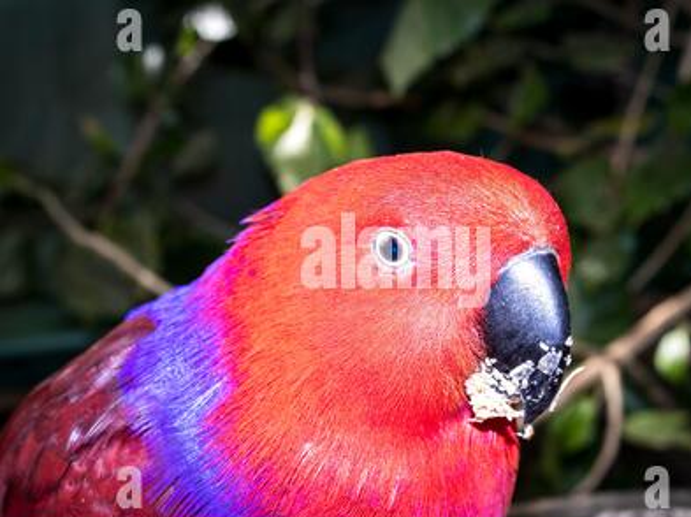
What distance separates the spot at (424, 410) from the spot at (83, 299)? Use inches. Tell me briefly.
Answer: About 9.3 inches.
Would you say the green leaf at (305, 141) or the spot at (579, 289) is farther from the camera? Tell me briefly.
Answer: Farther: the spot at (579, 289)
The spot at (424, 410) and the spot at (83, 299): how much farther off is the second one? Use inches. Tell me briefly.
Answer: About 7.8 inches further away.
